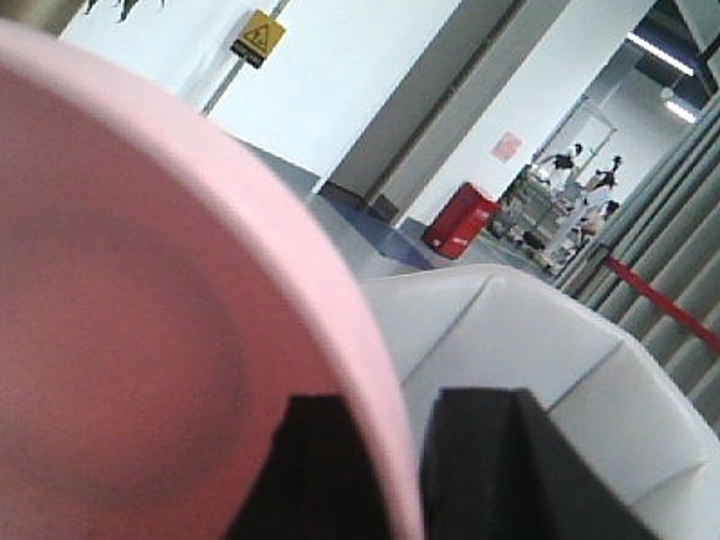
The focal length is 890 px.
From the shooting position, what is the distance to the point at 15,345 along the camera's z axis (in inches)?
6.38

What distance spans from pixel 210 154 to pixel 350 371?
0.098ft

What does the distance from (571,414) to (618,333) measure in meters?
0.115

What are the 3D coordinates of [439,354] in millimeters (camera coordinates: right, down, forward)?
(88, 93, 981)

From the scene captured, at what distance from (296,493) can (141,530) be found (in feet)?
0.252

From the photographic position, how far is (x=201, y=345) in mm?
152

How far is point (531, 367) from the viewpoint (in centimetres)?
97.5

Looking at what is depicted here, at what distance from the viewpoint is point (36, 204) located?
146 mm

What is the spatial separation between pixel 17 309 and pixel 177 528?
4.8 cm

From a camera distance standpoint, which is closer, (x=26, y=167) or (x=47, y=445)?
(x=26, y=167)

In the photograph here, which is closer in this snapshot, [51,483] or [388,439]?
[388,439]

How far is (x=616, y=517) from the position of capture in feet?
0.280

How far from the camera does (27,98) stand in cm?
12.2

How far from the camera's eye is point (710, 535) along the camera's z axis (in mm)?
830

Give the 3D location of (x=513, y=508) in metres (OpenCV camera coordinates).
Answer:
(0.016, 0.025, 0.095)

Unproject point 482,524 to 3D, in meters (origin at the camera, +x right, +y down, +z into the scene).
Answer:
(0.013, 0.026, 0.093)

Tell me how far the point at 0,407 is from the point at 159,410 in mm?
30

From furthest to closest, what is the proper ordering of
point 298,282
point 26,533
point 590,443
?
point 590,443
point 26,533
point 298,282

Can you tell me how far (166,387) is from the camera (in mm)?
158

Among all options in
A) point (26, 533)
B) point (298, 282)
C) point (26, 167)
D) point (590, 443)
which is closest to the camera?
point (298, 282)

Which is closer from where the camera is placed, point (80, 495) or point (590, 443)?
point (80, 495)

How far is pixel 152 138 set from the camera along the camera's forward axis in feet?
0.304
